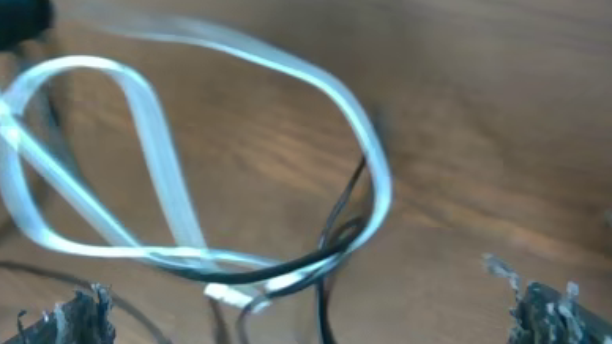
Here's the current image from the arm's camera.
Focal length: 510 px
**Point column 579, row 18 — depth? [inches]**
18.0 inches.

**Point column 390, row 179 — depth? [inches]**
17.1 inches.

**Point column 41, row 259 — depth? [inches]**
18.9 inches.

**Point column 393, row 51 — depth? [inches]**
19.2 inches.

**Point column 319, row 243 — depth? [inches]**
16.7 inches.

**Point column 70, row 21 — depth? [inches]**
24.1 inches.

